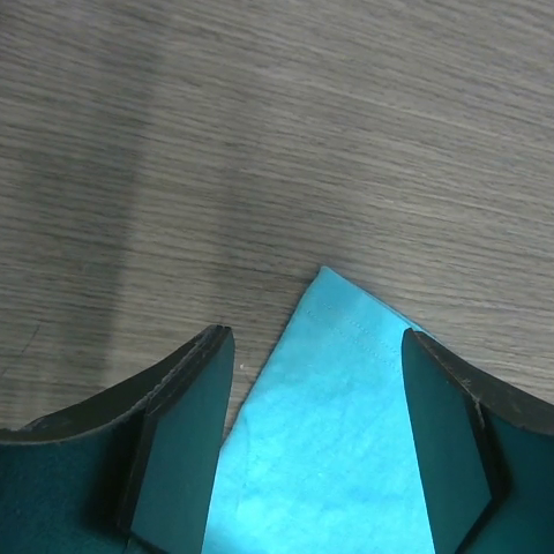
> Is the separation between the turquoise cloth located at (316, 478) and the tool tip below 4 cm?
No
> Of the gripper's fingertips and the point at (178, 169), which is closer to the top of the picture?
The point at (178, 169)
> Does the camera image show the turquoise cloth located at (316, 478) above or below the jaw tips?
Below
